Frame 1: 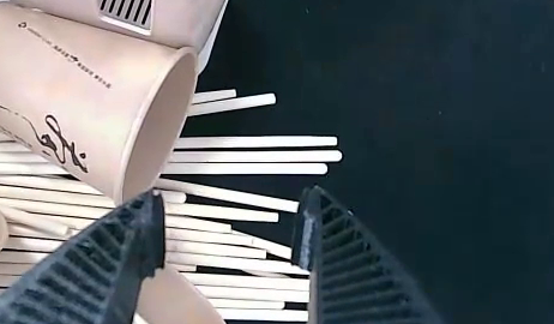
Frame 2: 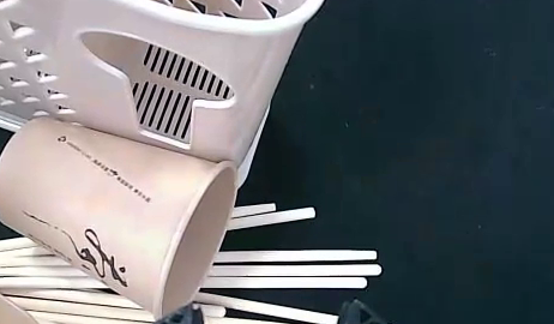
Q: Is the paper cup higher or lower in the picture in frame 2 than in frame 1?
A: Lower.
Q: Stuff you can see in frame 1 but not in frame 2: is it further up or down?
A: Down.
